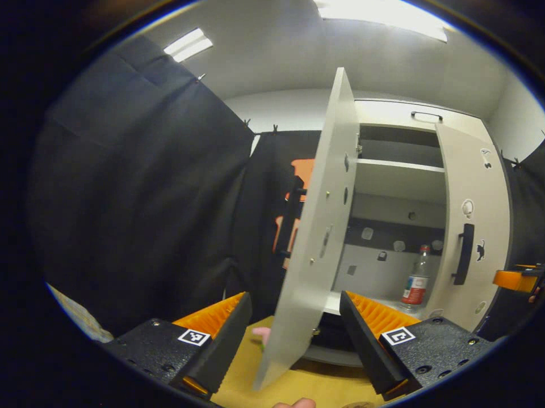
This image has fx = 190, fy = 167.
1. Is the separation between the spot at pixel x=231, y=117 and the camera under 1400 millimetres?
yep
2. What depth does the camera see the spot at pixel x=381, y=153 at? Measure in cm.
That's 56.3 centimetres.
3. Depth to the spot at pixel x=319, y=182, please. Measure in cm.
Somewhere near 20.2 centimetres.
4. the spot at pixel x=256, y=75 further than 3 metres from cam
nope
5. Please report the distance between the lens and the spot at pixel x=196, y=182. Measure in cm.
Somewhere near 74.1 centimetres.
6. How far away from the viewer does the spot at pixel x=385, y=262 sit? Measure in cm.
Roughly 53.4 centimetres.
